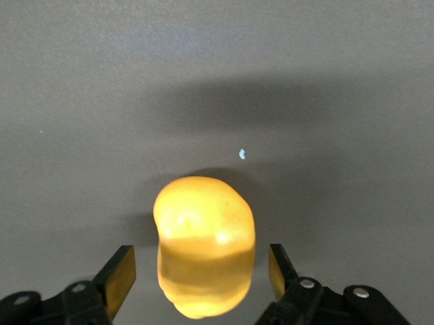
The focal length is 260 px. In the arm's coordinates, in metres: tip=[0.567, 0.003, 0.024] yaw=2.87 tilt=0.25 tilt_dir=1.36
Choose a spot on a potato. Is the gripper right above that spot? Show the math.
Potato: at (203, 237)
Spot straight below the gripper: (202, 264)
Error right in the image ≈ 0.002 m
Error up in the image ≈ 0.033 m
Image right, in the arm's axes = (cos(yaw), sin(yaw)) = (cos(2.87), sin(2.87)) = (-0.963, 0.268)
Image up, in the arm's axes = (-sin(yaw), cos(yaw)) = (-0.268, -0.963)
Move = error right × image right + error up × image up = 0.002 × (-0.963, 0.268) + 0.033 × (-0.268, -0.963) = (-0.011, -0.031) m
Target = tip + move = (0.567, 0.003) + (-0.011, -0.031) = (0.556, -0.028) m
Distance to move = √((-0.011)² + (-0.031)²) = 0.033 m
Lined up (within 0.02 m)? 0.033 ≥ 0.02, so no
